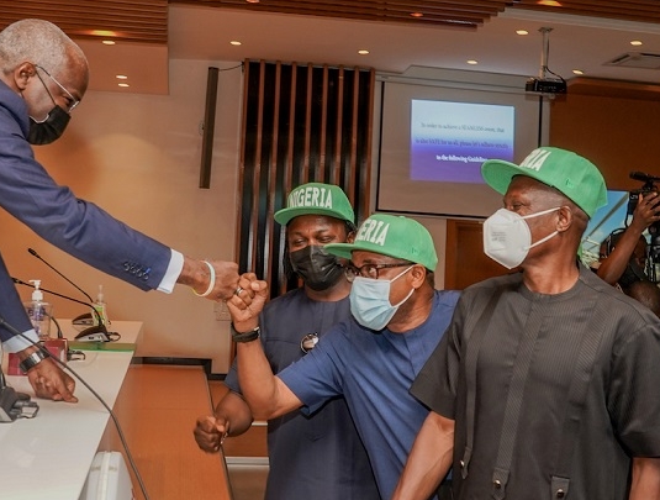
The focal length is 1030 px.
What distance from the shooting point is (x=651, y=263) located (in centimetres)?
551

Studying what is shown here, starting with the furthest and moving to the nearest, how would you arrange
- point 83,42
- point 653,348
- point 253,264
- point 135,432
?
point 253,264
point 83,42
point 135,432
point 653,348

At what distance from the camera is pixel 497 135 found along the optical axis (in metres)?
11.6

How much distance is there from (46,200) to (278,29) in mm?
7046

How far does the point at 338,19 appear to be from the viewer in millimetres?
8719

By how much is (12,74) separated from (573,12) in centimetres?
616

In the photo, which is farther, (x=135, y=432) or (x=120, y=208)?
(x=120, y=208)

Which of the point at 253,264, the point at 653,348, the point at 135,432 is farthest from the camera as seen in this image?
the point at 253,264

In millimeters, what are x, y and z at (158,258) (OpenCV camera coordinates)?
(-437, 22, 2703)

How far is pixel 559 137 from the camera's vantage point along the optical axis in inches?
452

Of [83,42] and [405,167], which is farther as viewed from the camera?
[405,167]

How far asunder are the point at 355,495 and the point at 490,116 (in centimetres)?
913

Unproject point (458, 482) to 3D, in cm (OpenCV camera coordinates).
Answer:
(28, 51, 224)

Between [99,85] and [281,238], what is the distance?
247cm

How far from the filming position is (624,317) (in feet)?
6.89

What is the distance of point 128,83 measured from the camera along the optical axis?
10.7 metres

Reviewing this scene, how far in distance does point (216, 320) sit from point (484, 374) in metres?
9.41

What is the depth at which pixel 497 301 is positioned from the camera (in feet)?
7.55

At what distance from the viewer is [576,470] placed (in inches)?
81.1

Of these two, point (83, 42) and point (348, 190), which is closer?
point (83, 42)

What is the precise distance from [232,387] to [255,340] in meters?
0.29

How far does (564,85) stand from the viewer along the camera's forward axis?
341 inches

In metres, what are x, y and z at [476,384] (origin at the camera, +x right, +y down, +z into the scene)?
(0.32, 0.29, 2.21)
